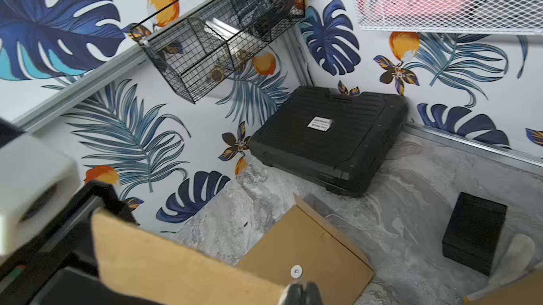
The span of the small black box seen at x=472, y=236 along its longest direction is 107 mm.
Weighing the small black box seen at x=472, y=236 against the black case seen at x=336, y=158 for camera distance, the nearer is the small black box.
